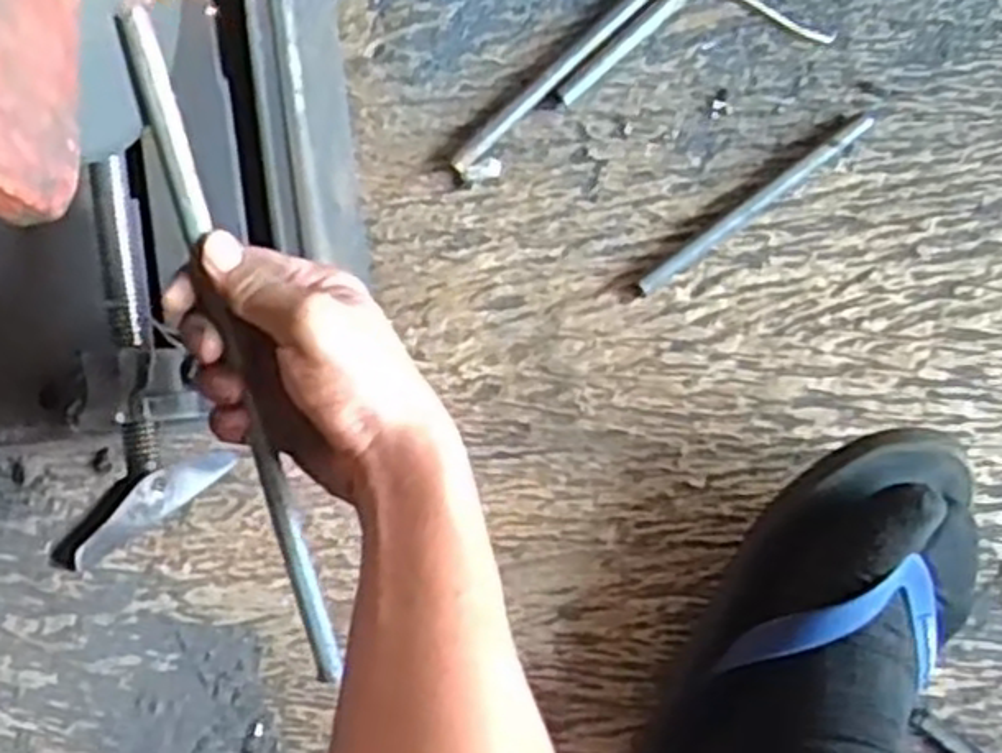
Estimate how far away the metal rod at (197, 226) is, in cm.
43.3
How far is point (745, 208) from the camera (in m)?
0.565
